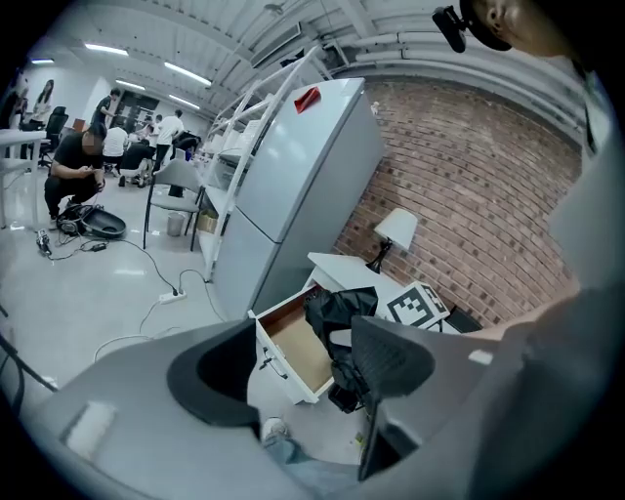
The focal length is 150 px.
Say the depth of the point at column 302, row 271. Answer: Looks like 92.2 centimetres.
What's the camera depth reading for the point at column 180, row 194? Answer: The point at column 180, row 194 sits about 186.4 centimetres away.
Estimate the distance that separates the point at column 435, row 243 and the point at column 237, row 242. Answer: ~116.5 centimetres
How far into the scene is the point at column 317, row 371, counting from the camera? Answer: Roughly 40.9 centimetres from the viewpoint.
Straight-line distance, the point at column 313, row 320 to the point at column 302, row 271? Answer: roughly 61.2 centimetres
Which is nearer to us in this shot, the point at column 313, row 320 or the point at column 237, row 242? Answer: Should be the point at column 313, row 320.
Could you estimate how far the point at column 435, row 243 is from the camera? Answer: It's about 72.4 centimetres away.
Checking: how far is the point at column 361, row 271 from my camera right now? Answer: The depth is 65.9 centimetres.
